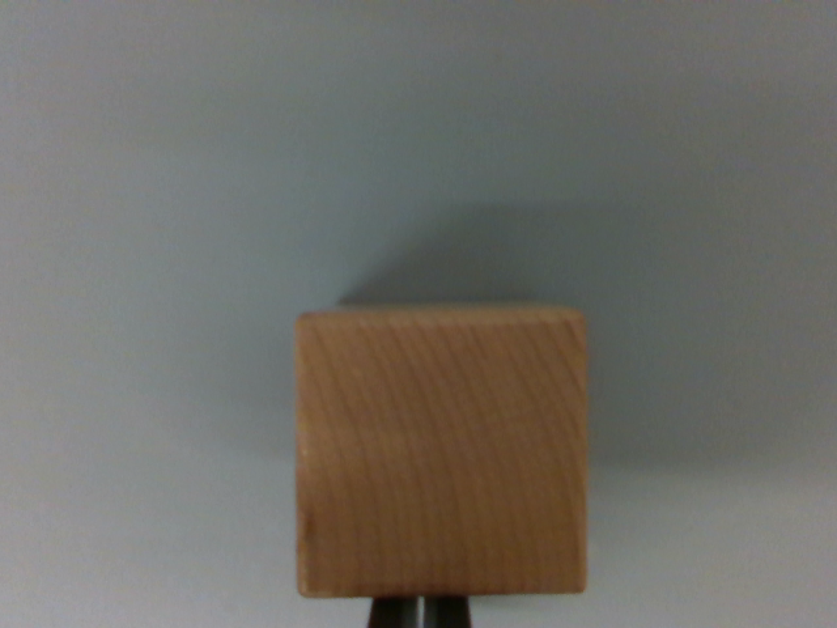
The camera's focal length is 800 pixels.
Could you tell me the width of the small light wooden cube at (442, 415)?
4.2 cm

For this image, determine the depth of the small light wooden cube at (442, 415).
11.5 cm

